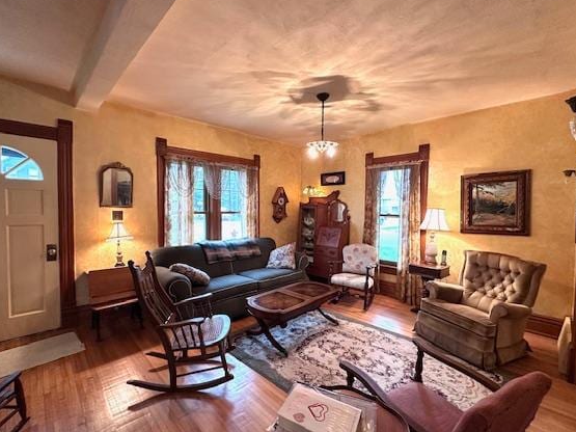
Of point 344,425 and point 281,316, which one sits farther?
point 281,316

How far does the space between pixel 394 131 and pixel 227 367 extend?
13.5 ft

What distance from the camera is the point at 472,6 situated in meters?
1.79

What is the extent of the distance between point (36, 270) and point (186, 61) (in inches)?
110

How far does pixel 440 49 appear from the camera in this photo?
226 centimetres

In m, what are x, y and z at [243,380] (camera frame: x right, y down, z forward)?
(-0.38, 1.39, 2.28)

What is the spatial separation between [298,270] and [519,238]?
286 cm

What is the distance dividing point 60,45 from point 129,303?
2.56 meters

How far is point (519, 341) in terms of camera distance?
2746 mm

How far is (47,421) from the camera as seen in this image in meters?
1.77

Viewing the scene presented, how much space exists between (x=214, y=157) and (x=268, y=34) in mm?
2594

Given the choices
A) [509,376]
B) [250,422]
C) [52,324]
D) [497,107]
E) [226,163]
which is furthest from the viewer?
[226,163]

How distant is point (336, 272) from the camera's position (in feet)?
15.3

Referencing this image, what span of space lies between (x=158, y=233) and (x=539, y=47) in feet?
14.6

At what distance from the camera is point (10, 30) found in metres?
1.94

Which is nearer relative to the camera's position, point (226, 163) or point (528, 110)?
point (528, 110)

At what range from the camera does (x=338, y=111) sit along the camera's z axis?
3746 millimetres

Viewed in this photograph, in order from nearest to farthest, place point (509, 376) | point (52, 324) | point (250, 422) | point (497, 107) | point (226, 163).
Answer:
point (250, 422)
point (509, 376)
point (52, 324)
point (497, 107)
point (226, 163)

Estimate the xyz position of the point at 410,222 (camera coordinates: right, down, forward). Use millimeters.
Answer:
(1876, 104, 4307)

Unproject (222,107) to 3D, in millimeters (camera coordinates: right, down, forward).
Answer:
(-870, -1425, 3555)

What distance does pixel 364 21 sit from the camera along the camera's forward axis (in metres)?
1.91

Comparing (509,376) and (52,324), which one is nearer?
(509,376)

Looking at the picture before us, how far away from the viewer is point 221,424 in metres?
1.82
